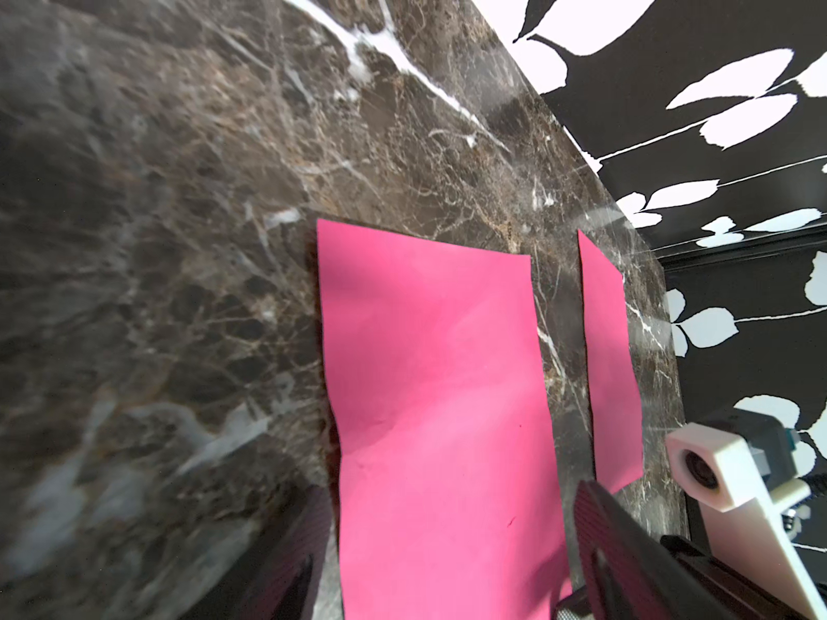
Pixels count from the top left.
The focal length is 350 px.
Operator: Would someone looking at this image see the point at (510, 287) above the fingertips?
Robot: Yes
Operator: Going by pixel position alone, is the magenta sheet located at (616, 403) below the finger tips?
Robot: No
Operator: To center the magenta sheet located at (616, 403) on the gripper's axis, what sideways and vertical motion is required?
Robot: Right by 0.160 meters and down by 0.141 meters
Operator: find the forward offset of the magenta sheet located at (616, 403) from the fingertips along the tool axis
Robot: 0.189 meters
